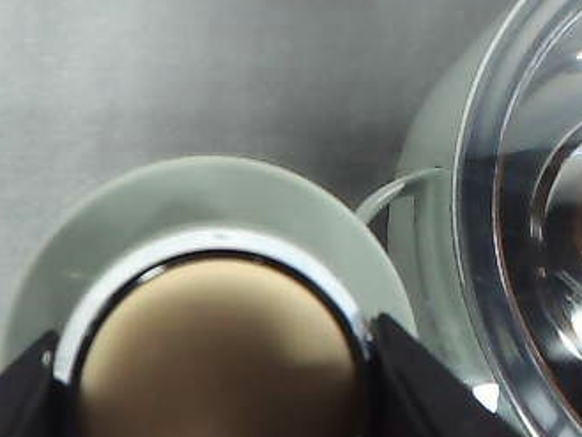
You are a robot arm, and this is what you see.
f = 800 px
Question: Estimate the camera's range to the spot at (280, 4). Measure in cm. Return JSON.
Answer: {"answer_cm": 43}

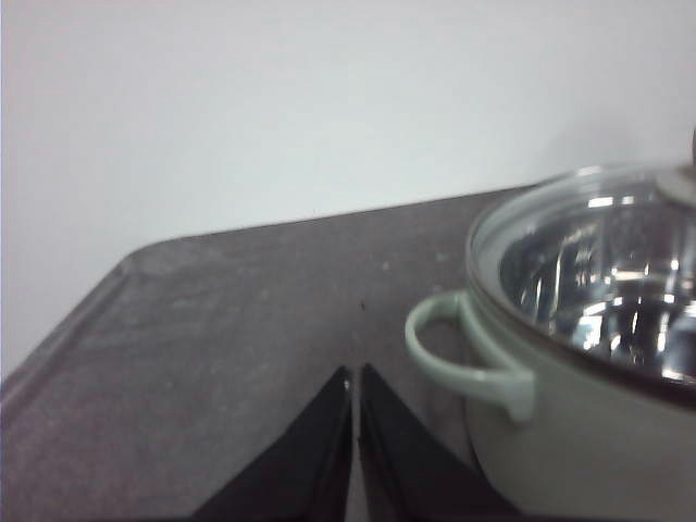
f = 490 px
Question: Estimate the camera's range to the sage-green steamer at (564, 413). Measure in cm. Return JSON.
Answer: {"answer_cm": 18}

